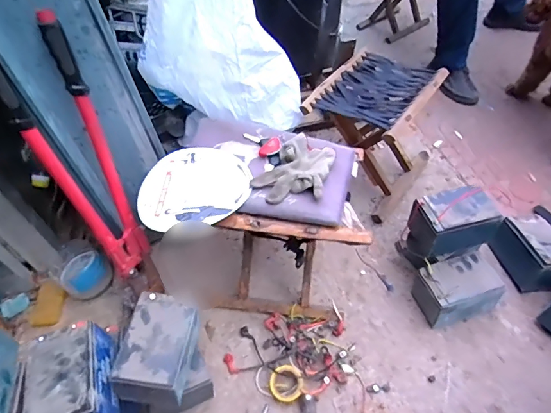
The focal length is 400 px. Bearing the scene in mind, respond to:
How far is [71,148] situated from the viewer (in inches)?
27.97

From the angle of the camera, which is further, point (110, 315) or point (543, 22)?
point (543, 22)

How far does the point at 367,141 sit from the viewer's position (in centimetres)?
102.9

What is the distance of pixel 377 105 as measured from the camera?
0.963 metres

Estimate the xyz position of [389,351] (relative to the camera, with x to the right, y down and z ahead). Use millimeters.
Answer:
(240, 307, 848)

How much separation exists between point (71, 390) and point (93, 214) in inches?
10.86

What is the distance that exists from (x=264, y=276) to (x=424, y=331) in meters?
0.379

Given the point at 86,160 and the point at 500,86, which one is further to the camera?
the point at 500,86

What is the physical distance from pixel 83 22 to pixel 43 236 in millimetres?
475

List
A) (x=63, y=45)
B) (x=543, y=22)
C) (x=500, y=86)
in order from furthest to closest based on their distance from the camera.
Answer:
(x=500, y=86), (x=543, y=22), (x=63, y=45)

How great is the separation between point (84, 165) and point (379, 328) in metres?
0.689

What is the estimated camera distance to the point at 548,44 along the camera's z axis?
1.217m

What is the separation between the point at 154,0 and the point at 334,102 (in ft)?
1.461

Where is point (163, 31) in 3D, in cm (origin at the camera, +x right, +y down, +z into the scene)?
(-23.6, -37.0, 85.6)

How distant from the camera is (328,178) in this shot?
29.64 inches

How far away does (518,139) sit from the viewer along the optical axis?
1329 millimetres

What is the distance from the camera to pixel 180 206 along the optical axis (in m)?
0.703

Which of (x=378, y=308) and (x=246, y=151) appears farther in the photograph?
(x=378, y=308)

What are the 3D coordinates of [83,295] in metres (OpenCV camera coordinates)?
(-0.431, 0.201, 0.913)

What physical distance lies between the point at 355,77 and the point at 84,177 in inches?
27.26

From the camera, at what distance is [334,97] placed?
982mm

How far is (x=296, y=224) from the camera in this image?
2.301 feet

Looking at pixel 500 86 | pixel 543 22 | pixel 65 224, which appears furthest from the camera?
pixel 500 86
